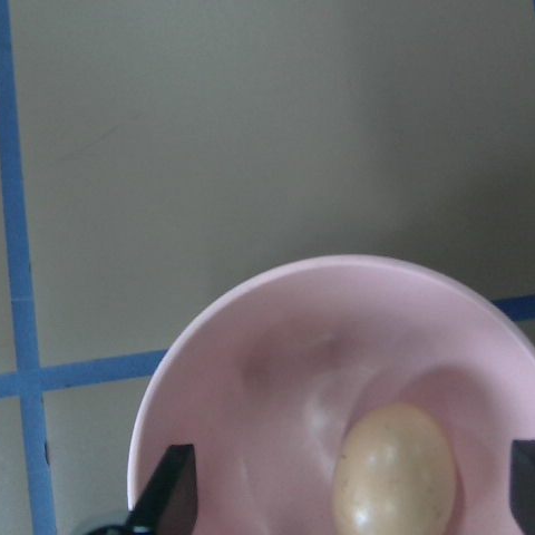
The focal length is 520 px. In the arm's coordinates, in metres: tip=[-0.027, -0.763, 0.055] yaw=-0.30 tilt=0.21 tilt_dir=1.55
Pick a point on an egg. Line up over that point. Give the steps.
Egg: pixel (395, 474)
Going straight down, the gripper lands at: (347, 434)
Offset right in the image ≈ 0.016 m
Offset up in the image ≈ -0.012 m
Image right, in the arm's axes = (cos(yaw), sin(yaw)) = (cos(-0.30), sin(-0.30)) = (0.955, -0.296)
Image up, in the arm's axes = (-sin(yaw), cos(yaw)) = (0.296, 0.955)
Move = offset right × image right + offset up × image up = 0.016 × (0.955, -0.296) + (-0.012) × (0.296, 0.955) = (0.012, -0.016) m
Goal = tip + move = (-0.027, -0.763) + (0.012, -0.016) = (-0.015, -0.779) m
Distance to move = √(0.012² + (-0.016)²) = 0.02000 m
Lined up already (within 0.02 m)? 0.02000 ≥ 0.02, so no
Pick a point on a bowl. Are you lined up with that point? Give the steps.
Bowl: pixel (284, 336)
Going straight down, the gripper lands at: (347, 434)
Offset right in the image ≈ -0.023 m
Offset up in the image ≈ 0.036 m
Image right, in the arm's axes = (cos(yaw), sin(yaw)) = (cos(-0.30), sin(-0.30)) = (0.955, -0.296)
Image up, in the arm's axes = (-sin(yaw), cos(yaw)) = (0.296, 0.955)
Move = offset right × image right + offset up × image up = -0.023 × (0.955, -0.296) + 0.036 × (0.296, 0.955) = (-0.011, 0.041) m
Goal = tip + move = (-0.027, -0.763) + (-0.011, 0.041) = (-0.038, -0.722) m
Distance to move = √((-0.011)² + 0.041²) = 0.042 m
Lined up (within 0.02 m)? 0.042 ≥ 0.02, so no
